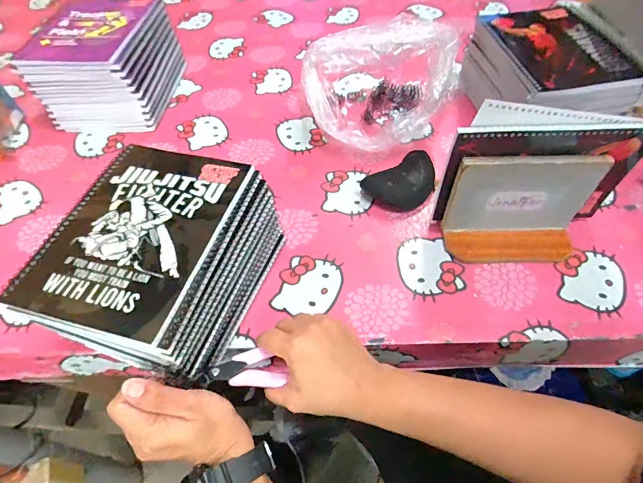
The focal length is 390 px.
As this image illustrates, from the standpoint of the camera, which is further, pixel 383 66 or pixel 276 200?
pixel 383 66

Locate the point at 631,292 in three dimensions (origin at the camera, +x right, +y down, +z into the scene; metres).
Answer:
(0.348, 0.057, 0.417)

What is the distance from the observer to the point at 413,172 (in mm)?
505

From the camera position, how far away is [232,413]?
0.34m

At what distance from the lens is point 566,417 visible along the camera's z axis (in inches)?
12.09

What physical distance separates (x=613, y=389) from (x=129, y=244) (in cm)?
110.4

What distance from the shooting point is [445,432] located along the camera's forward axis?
1.027 ft

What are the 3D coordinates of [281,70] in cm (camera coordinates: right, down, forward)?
(-7.1, -31.1, 70.6)

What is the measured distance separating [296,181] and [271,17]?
0.50m

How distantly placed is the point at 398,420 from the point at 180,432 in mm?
173

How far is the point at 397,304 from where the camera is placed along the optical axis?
42.5 cm

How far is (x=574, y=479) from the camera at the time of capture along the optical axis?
0.29m

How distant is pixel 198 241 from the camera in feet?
1.15

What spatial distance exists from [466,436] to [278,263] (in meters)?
0.26

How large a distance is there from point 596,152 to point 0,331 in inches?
25.76

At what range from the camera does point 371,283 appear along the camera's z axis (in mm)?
443

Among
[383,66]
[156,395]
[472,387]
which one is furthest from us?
[383,66]

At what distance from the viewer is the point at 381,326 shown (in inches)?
16.20

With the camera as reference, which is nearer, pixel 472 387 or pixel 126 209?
pixel 472 387

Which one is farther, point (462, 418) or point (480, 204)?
point (480, 204)

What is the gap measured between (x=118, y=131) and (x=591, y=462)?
712 mm

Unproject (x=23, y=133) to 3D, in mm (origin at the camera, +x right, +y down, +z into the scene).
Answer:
(-483, -176, 648)

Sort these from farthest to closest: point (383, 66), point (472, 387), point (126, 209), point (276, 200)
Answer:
point (383, 66), point (276, 200), point (126, 209), point (472, 387)
